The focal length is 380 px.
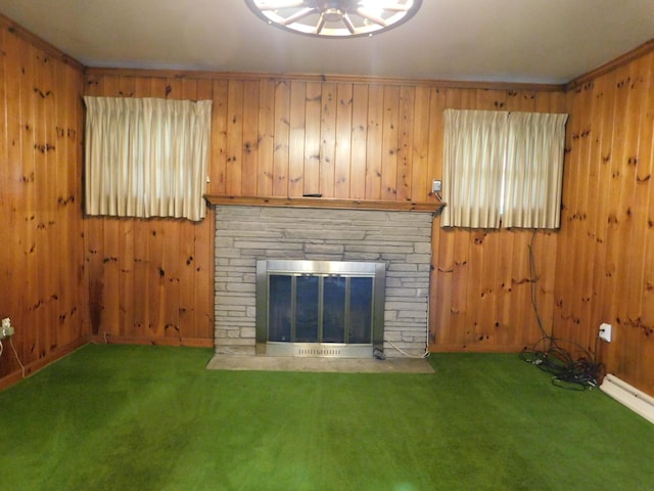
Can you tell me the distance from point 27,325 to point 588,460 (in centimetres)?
365

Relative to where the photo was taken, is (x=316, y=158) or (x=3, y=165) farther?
(x=316, y=158)

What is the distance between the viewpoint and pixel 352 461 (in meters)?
1.95

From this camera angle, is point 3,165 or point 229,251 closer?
point 3,165

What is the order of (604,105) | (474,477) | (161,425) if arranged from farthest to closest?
(604,105) → (161,425) → (474,477)

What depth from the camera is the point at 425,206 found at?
129 inches

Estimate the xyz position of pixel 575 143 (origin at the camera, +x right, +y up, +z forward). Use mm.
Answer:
(2123, 868, 3262)

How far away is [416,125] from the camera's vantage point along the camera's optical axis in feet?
11.1

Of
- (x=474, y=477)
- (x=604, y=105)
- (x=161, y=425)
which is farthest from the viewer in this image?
(x=604, y=105)

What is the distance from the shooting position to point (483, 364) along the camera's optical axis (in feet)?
10.6

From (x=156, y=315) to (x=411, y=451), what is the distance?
248 cm

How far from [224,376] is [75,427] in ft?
3.16

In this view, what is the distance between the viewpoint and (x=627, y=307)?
2.69m

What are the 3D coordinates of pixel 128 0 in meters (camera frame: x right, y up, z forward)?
(-1.14, 1.40, 2.19)

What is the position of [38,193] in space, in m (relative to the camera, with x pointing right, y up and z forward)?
(-2.13, 0.38, 2.82)

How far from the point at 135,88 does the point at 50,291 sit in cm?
181

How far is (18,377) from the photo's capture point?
2.67 metres

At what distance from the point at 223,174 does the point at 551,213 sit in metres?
2.91

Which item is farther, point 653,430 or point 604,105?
point 604,105

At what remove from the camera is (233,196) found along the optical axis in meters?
3.22

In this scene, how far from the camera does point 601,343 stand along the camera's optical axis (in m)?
2.92

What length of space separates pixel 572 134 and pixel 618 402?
7.04ft

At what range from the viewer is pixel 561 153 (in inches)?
132
